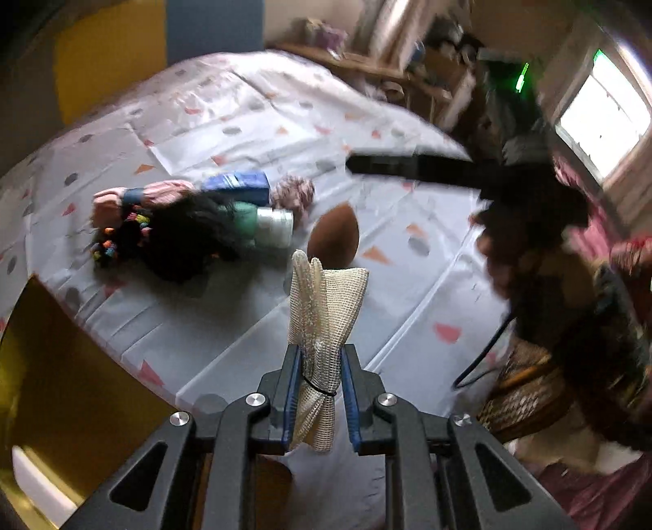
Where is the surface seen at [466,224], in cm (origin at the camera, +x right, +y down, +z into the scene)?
(23.9, -10.0, 35.4)

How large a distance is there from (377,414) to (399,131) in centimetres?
53.8

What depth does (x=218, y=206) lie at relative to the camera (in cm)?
20.0

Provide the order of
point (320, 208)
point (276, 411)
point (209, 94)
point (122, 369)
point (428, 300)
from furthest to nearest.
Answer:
point (209, 94)
point (320, 208)
point (428, 300)
point (122, 369)
point (276, 411)

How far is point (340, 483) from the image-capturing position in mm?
154

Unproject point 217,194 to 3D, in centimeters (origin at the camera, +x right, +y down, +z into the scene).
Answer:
(-9.8, -8.5, 21.3)

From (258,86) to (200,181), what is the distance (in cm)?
31.3

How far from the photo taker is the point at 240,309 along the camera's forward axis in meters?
0.207

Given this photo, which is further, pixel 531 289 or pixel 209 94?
pixel 209 94

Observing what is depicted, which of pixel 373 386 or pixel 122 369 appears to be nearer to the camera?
pixel 373 386

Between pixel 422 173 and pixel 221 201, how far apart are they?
172 millimetres

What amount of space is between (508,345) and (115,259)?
47.9 cm

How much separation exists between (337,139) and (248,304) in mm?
324

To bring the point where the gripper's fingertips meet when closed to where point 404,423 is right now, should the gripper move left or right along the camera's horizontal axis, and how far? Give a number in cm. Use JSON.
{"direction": "right", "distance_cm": 2.5}

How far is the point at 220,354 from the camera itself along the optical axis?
0.605 ft

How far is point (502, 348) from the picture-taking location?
25.6 centimetres

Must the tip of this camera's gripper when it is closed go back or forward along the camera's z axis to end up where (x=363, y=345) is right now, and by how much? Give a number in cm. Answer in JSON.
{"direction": "forward", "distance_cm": 8.7}

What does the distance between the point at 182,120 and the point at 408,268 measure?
44.8cm

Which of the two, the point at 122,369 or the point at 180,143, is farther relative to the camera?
the point at 180,143

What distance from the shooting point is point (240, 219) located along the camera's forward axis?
0.212 m

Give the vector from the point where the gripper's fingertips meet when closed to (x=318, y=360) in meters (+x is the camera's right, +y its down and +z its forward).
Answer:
(-0.001, 0.003, -0.010)

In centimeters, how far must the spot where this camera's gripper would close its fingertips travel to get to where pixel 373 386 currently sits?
4.8

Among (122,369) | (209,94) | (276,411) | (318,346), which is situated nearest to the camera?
(276,411)

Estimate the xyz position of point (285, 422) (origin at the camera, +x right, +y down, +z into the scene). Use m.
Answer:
(-0.011, 0.043, 0.069)

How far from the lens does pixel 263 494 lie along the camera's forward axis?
5.38 inches

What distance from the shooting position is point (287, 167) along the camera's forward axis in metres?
0.310

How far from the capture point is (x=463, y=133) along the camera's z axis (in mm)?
1932
